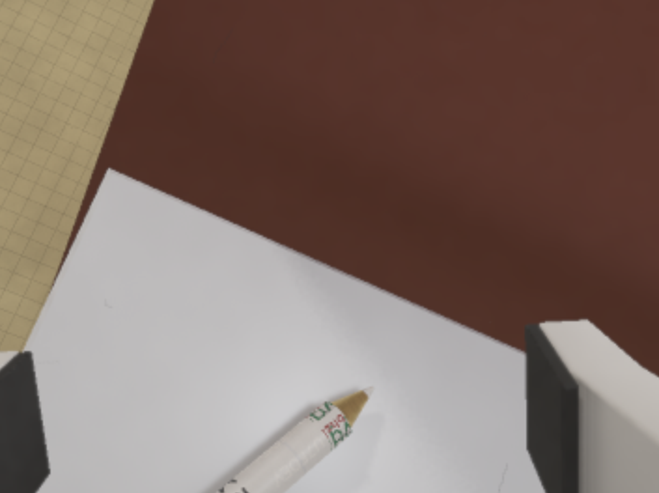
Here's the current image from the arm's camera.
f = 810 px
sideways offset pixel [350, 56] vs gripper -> Right by 0.011 m.
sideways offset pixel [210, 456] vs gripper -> Left by 0.041 m.
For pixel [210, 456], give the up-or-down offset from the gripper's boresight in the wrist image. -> Down by 0.087 m.
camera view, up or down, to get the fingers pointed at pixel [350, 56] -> Up.
